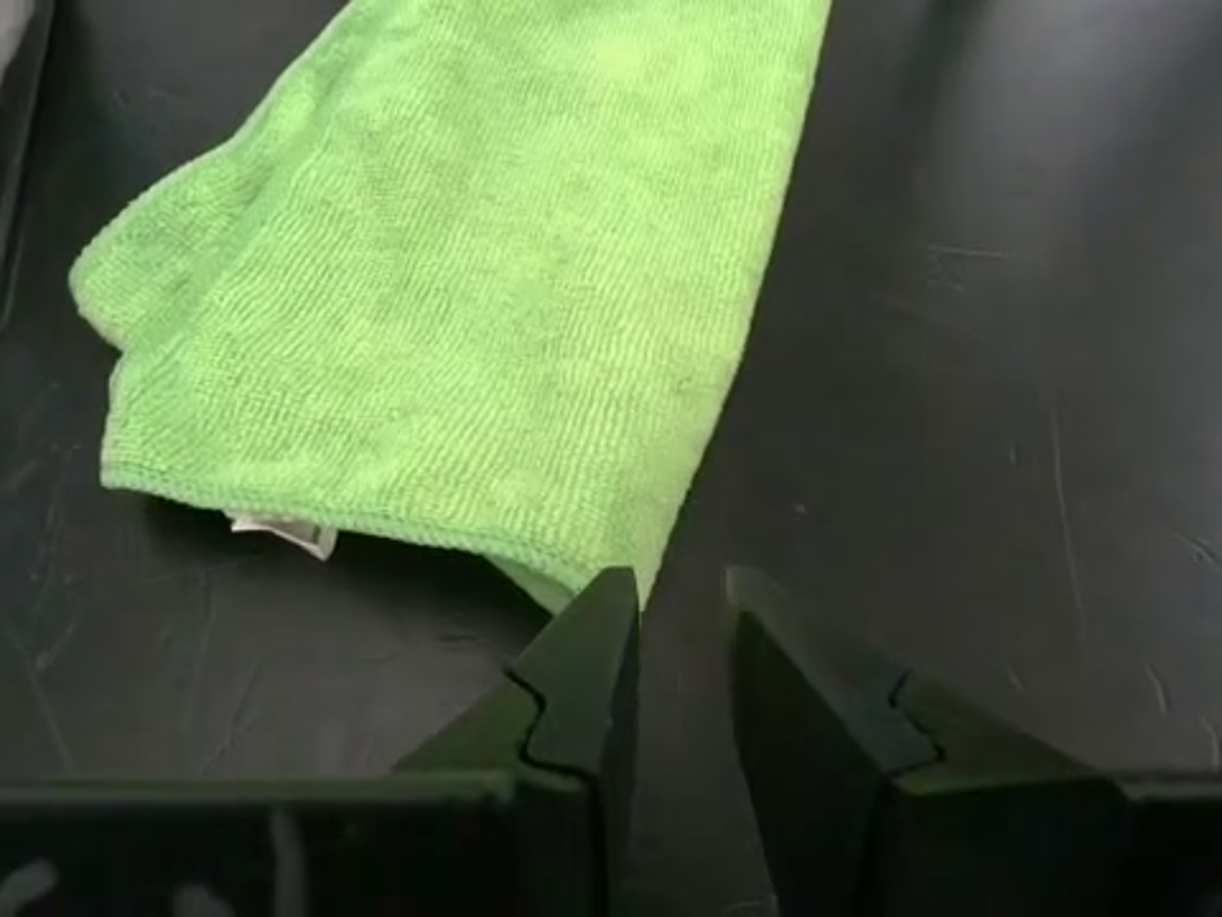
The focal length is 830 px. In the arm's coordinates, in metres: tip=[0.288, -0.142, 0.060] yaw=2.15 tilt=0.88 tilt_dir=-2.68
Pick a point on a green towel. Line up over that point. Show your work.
Green towel: at (416, 296)
Going straight down, the gripper lands at: (618, 722)
Offset right in the picture ~ -0.048 m
Offset up in the picture ~ 0.086 m
Picture right, in the arm's axes = (cos(yaw), sin(yaw)) = (cos(2.15), sin(2.15)) = (-0.547, 0.837)
Picture up, in the arm's axes = (-sin(yaw), cos(yaw)) = (-0.837, -0.547)
Move = offset right * picture right + offset up * picture up = -0.048 * (-0.547, 0.837) + 0.086 * (-0.837, -0.547) = (-0.046, -0.087) m
Goal = tip + move = (0.288, -0.142) + (-0.046, -0.087) = (0.242, -0.229) m
Distance to move = sqrt((-0.046)**2 + (-0.087)**2) = 0.098 m
Lined up before moving (within 0.02 m)? 0.098 >= 0.02, so no
